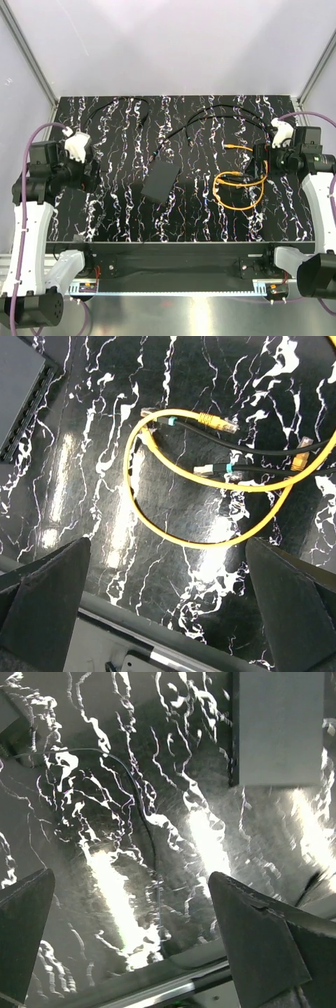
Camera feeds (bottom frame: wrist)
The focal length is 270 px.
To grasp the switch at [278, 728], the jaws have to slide right.
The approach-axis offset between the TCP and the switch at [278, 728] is 0.230 m.
